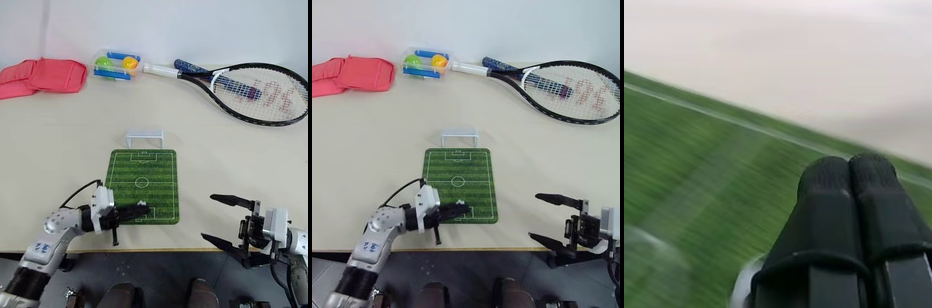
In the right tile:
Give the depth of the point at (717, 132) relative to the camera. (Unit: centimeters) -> Around 17.4 cm.
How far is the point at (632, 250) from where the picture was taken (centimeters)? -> I'd say 12.4 cm.
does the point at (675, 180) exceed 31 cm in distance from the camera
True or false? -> False.
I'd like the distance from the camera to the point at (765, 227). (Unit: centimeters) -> Somewhere near 13.4 cm.
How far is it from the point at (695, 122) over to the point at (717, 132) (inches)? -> ~0.4 in
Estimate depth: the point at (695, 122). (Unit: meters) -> 0.178 m, roughly.
